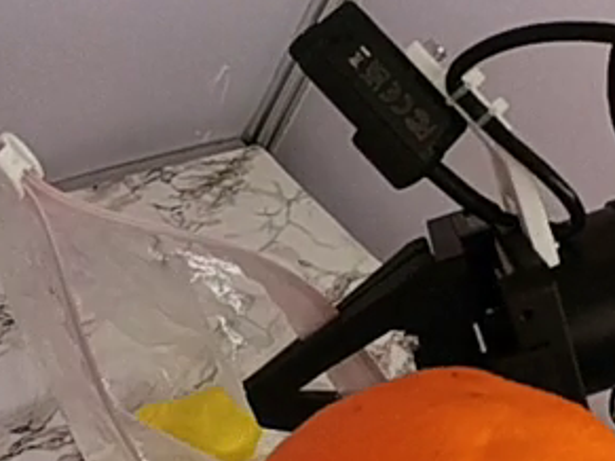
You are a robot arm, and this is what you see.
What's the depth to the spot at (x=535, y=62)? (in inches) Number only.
25.4
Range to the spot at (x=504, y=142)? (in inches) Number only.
7.2
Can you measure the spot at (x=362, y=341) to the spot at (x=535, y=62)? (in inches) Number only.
20.3
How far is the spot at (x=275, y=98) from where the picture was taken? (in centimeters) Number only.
82.5
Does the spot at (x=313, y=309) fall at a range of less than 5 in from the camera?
no
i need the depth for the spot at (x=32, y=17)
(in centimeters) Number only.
51.7
